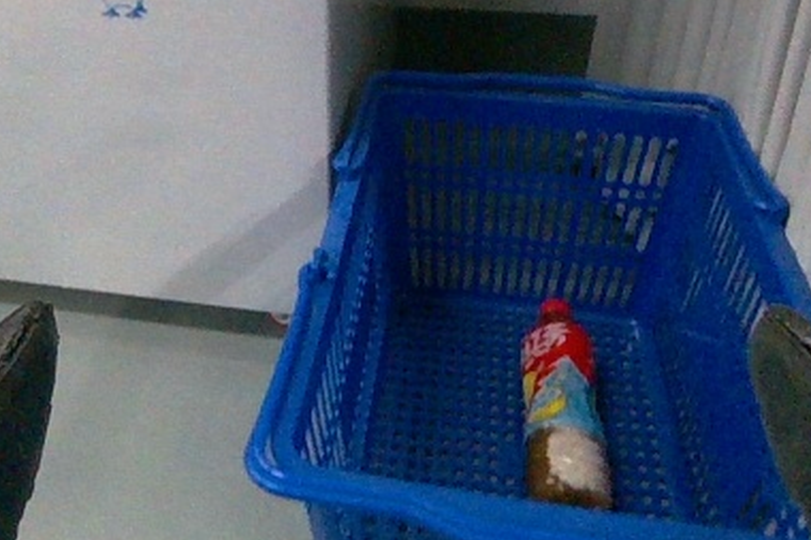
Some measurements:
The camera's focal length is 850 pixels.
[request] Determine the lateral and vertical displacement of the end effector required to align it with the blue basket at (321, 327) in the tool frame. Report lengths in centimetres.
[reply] 1.3 centimetres to the left; 29.3 centimetres down
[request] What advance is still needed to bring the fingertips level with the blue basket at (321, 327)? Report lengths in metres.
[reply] 0.324 metres
